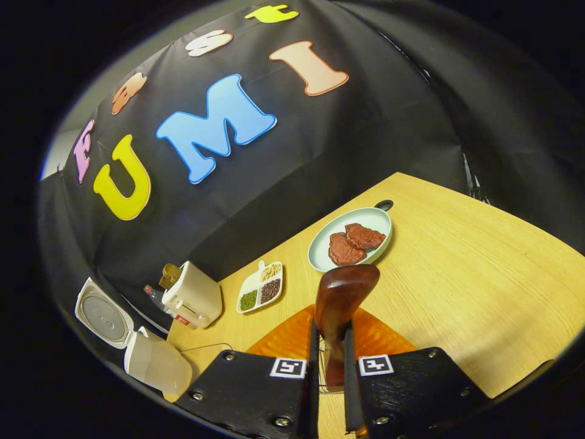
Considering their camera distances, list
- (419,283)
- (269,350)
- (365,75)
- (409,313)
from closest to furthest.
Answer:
(269,350)
(409,313)
(419,283)
(365,75)

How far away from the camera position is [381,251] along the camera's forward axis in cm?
32.3

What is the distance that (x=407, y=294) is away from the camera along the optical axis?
0.231 m

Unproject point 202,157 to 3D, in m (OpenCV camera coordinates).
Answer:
(-0.315, -0.234, 0.593)

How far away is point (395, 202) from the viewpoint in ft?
1.448

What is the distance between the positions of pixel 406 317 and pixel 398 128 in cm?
63.0

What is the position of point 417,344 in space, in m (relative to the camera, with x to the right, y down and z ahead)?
(0.142, 0.175, 0.156)

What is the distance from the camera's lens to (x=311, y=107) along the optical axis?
533mm

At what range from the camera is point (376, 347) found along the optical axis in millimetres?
82

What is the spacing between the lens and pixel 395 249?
32.3cm

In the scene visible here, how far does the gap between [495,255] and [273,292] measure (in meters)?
0.452

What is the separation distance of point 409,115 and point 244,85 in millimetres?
569

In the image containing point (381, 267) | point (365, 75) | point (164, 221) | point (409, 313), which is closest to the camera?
point (409, 313)

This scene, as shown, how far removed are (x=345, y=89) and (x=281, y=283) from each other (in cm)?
68.6

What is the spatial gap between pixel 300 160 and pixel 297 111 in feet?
0.613

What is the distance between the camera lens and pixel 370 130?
554 mm

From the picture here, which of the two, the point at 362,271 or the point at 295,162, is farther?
the point at 295,162

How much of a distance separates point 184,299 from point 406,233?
594 mm

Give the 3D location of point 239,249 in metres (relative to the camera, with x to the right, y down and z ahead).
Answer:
(-0.202, 0.125, 0.710)

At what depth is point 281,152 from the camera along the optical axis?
1.944ft

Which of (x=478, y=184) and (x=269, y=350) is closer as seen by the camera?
(x=269, y=350)

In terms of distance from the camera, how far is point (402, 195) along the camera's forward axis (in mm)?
446

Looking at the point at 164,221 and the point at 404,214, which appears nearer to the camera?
the point at 404,214
